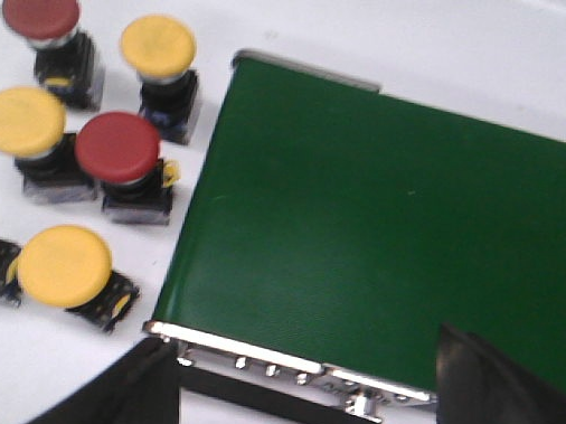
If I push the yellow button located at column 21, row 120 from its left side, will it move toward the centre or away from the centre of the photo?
Toward the centre.

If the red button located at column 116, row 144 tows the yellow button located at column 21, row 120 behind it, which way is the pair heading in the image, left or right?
Right.

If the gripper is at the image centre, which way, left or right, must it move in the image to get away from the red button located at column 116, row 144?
Right.

